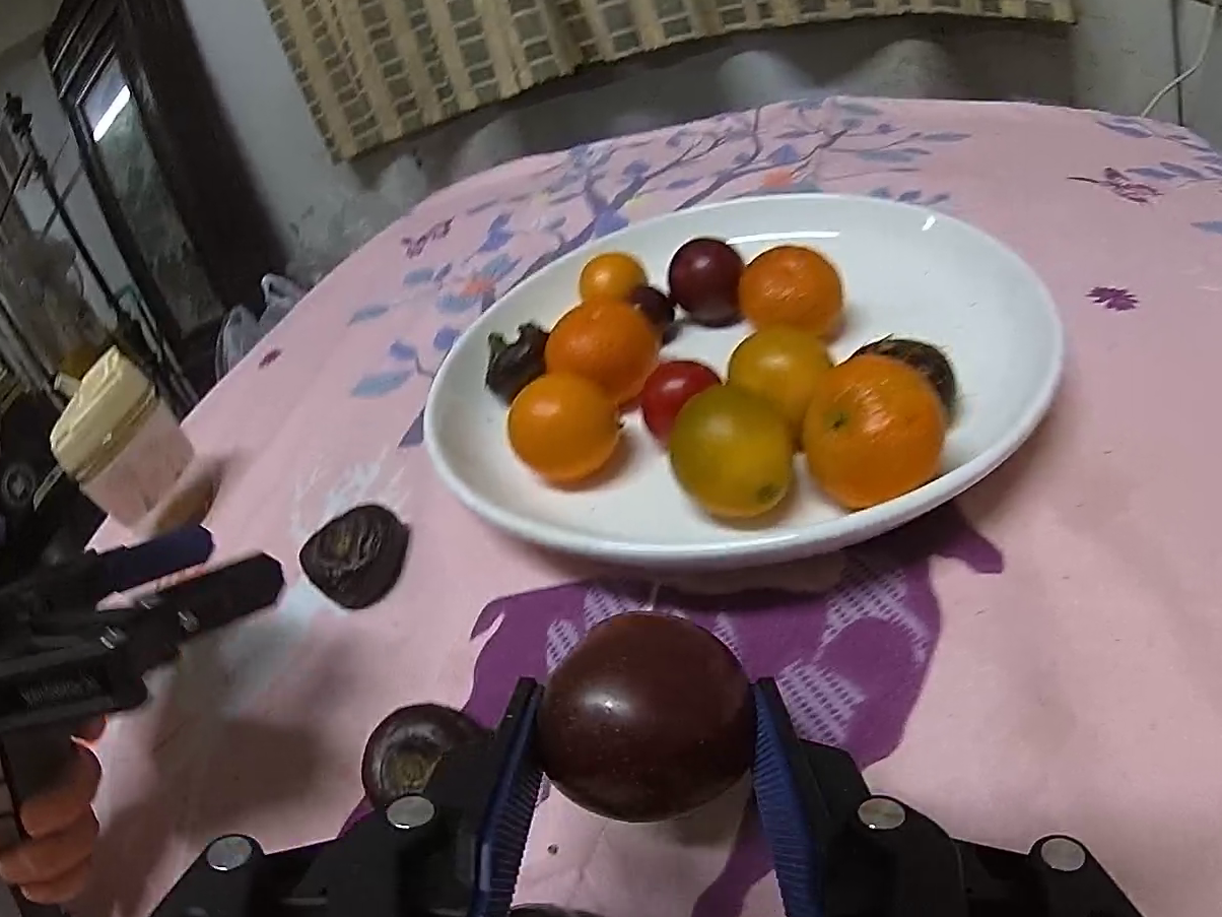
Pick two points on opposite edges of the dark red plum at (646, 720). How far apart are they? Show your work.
True size ~ 4.0 cm
Endpoints: (646, 611), (646, 822)
Size in pixels = 822 - 611 = 211 px
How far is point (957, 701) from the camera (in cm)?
13.9
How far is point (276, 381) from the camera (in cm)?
42.7
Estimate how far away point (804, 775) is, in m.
0.09
